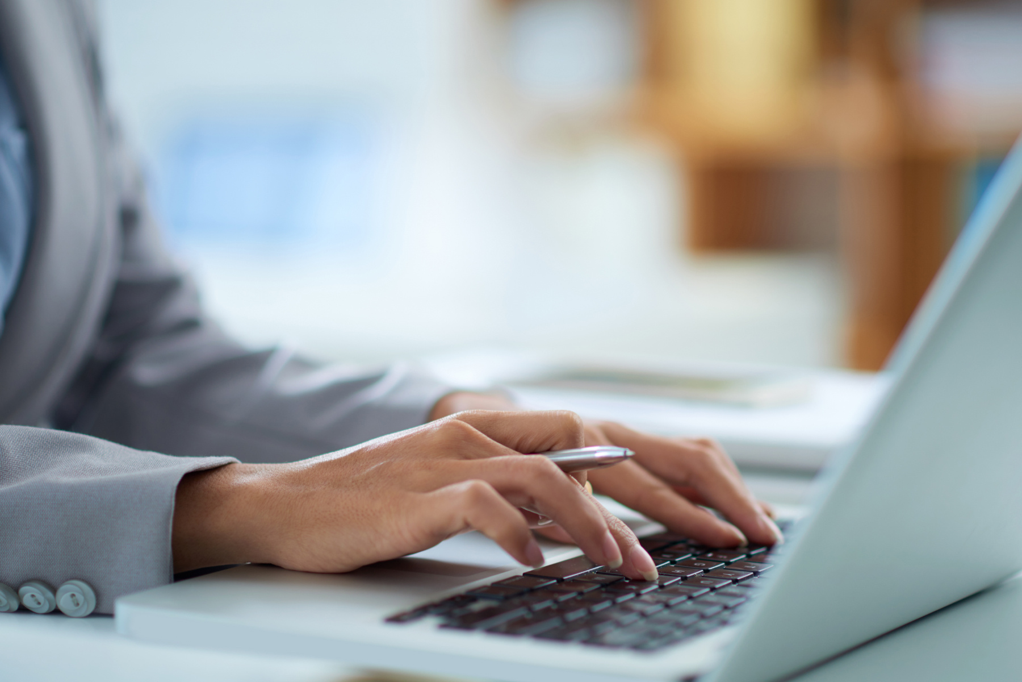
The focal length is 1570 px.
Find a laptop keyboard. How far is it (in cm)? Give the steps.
Location: (613, 597)
Endpoints: (389, 622), (761, 582)
Size in pixels = sqrt((761 - 389)**2 + (622 - 582)**2) = 374 px
True size ~ 16.3 cm
Distance = focal length * true size / size in pixels = 1570 * 16.3 / 374 = 68.4 cm
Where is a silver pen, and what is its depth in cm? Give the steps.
Location: (587, 457)
Endpoints: (536, 453), (635, 453)
Size in pixels = 635 - 536 = 99 px
True size ~ 4.7 cm
Distance = focal length * true size / size in pixels = 1570 * 4.7 / 99 = 74.5 cm
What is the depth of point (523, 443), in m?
0.783
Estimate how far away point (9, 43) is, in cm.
98.1
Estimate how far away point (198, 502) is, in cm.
75.2
